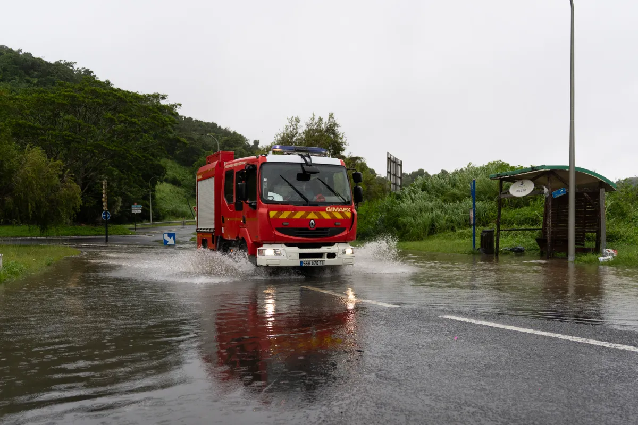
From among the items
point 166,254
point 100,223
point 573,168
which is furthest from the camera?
point 100,223

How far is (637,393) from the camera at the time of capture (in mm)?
4473

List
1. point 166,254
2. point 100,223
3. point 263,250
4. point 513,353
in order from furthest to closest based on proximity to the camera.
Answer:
point 100,223, point 166,254, point 263,250, point 513,353

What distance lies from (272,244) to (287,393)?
30.5 feet

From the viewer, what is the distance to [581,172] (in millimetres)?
19297

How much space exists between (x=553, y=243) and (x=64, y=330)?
17027 millimetres

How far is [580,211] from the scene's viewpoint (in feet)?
68.6

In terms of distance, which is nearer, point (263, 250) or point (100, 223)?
point (263, 250)

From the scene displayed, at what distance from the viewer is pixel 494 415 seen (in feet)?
13.2

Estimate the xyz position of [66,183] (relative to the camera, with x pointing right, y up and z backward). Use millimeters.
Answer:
(-12173, 1421, -29672)

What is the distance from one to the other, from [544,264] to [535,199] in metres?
16.2

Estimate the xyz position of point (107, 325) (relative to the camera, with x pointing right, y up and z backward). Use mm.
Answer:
(-2678, -1428, -7789)

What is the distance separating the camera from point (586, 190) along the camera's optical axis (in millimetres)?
20688

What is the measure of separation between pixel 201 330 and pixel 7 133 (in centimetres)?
2256

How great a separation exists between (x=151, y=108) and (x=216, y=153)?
1417 inches

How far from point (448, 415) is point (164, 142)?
2041 inches

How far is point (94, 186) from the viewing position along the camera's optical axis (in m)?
59.7

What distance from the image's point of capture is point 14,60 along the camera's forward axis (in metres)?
79.2

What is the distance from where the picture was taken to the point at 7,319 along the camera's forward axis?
8.45 metres

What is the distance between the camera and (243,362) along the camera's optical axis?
5.58 meters

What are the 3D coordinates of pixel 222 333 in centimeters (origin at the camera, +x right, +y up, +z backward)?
(-111, -140, -708)

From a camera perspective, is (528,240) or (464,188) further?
(464,188)

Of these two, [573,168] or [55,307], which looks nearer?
[55,307]
